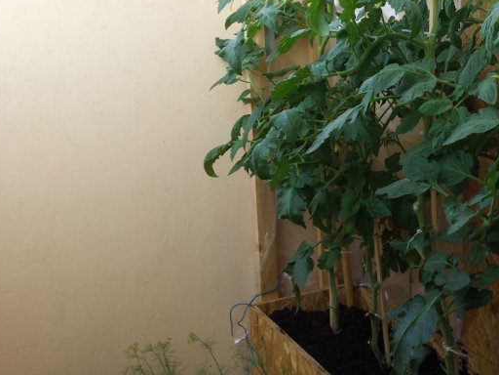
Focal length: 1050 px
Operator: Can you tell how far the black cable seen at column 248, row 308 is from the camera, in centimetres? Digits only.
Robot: 361.7
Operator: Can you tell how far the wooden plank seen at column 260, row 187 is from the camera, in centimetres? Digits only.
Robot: 356.1
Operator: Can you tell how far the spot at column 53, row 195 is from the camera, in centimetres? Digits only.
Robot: 330.6
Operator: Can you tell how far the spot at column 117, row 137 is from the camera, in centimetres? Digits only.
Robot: 339.8
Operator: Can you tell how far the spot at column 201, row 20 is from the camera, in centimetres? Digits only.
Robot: 352.0
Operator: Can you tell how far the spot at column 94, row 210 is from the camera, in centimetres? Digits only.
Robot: 336.5
